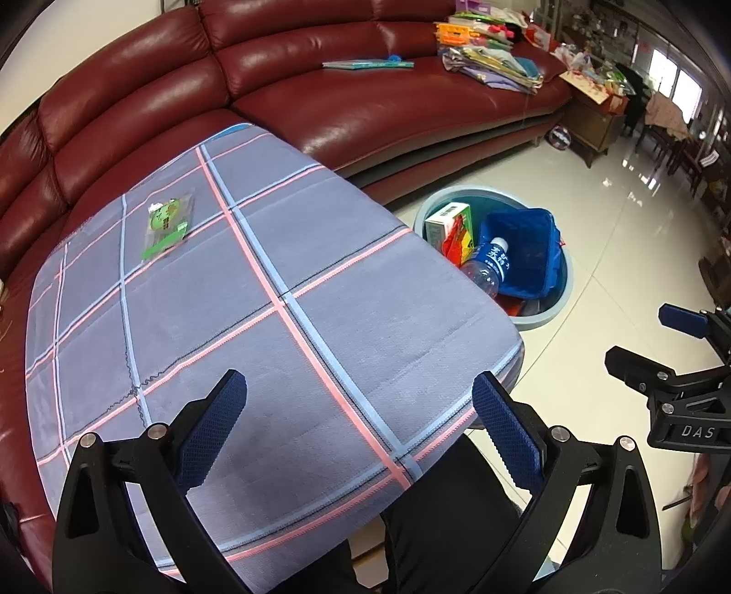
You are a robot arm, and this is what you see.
Estimate, in the real 3D scene, the distance from the surface at (314, 101) to the green wrapper at (167, 223). Round it. Answer: 55 cm
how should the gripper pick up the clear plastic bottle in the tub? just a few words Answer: grip it gently so it doesn't crush
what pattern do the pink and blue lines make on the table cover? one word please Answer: checked
which one is more distant the cloth at (275, 329) or the green wrapper at (167, 223) Answer: the green wrapper
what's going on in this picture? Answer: black gripper jaws with blue pads are held over a cloth-covered table in a living room, with a red sofa behind it and a tub of rubbish or odds and ends on the floor.
